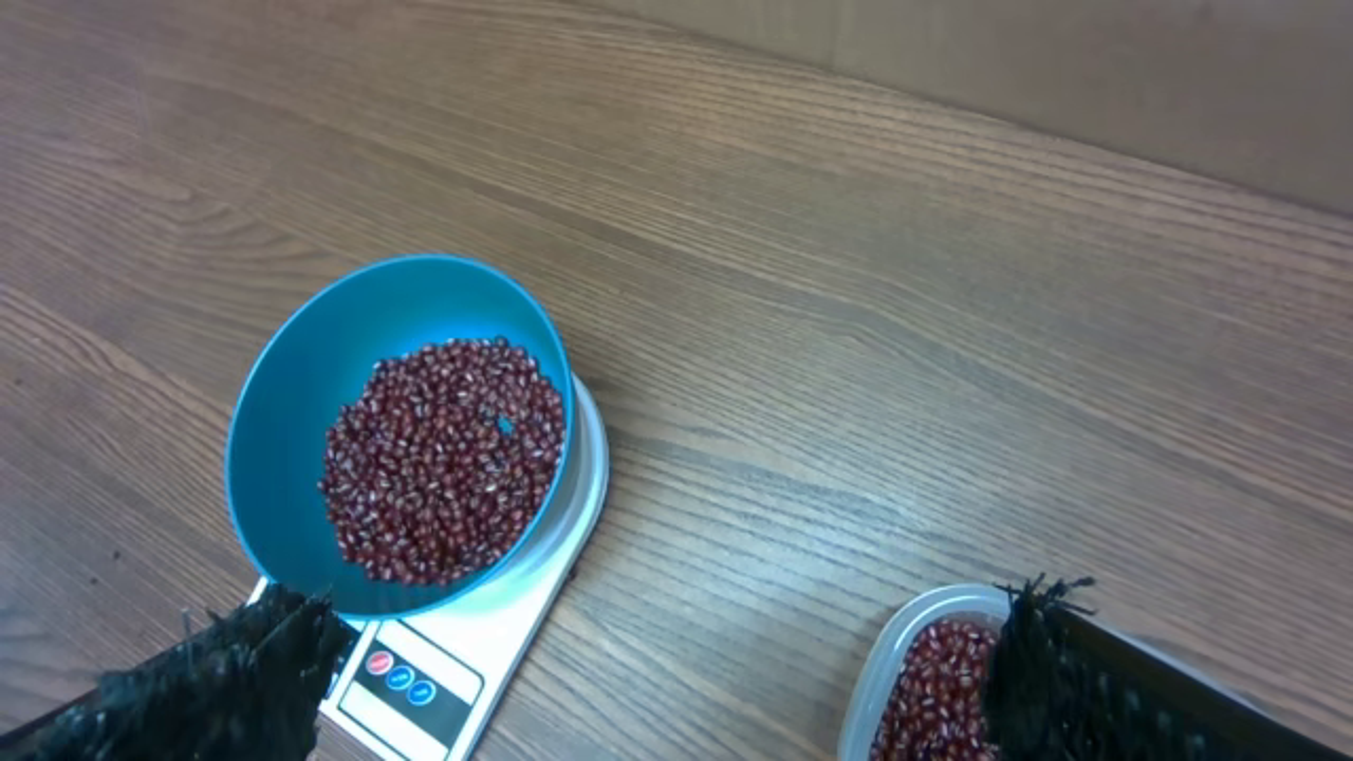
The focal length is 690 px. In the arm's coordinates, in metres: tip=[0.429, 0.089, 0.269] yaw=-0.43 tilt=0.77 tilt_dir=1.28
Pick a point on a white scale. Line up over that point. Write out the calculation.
White scale: pixel (430, 662)
Spot straight below the gripper: (741, 618)
Gap right in the image ~ -0.159 m
Gap up in the image ~ -0.023 m
Image right, in the arm's axes = (cos(yaw), sin(yaw)) = (cos(-0.43), sin(-0.43)) = (0.909, -0.417)
Image up, in the arm's axes = (-sin(yaw), cos(yaw)) = (0.417, 0.909)
Move = gap right * image right + gap up * image up = -0.159 * (0.909, -0.417) + (-0.023) * (0.417, 0.909) = (-0.154, 0.045) m
New position = tip + move = (0.429, 0.089) + (-0.154, 0.045) = (0.275, 0.134) m
Length of the move = sqrt((-0.154)**2 + 0.045**2) = 0.160 m
Lined up before moving (within 0.02 m)? 0.160 >= 0.02, so no
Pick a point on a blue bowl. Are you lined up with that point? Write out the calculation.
Blue bowl: pixel (411, 303)
Spot straight below the gripper: (741, 618)
Gap right in the image ~ -0.164 m
Gap up in the image ~ 0.153 m
Image right, in the arm's axes = (cos(yaw), sin(yaw)) = (cos(-0.43), sin(-0.43)) = (0.909, -0.417)
Image up, in the arm's axes = (-sin(yaw), cos(yaw)) = (0.417, 0.909)
Move = gap right * image right + gap up * image up = -0.164 * (0.909, -0.417) + 0.153 * (0.417, 0.909) = (-0.085, 0.207) m
New position = tip + move = (0.429, 0.089) + (-0.085, 0.207) = (0.344, 0.296) m
Length of the move = sqrt((-0.085)**2 + 0.207**2) = 0.224 m
Lined up (within 0.02 m)? 0.224 >= 0.02, so no
